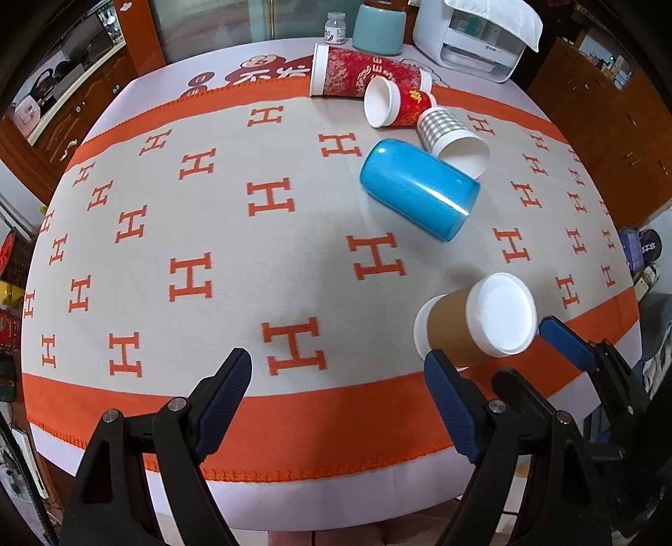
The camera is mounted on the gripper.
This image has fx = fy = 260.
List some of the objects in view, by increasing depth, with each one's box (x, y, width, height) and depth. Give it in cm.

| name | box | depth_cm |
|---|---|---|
| brown paper cup | [414, 273, 123, 96] | 14.0 |
| blue cylinder | [360, 139, 120, 103] | 20.3 |
| gray checkered paper cup | [417, 106, 73, 73] | 23.0 |
| orange white tablecloth | [22, 77, 618, 453] | 23.4 |
| large red paper cup | [310, 44, 122, 53] | 25.7 |
| large red paper cup | [364, 76, 73, 52] | 26.1 |

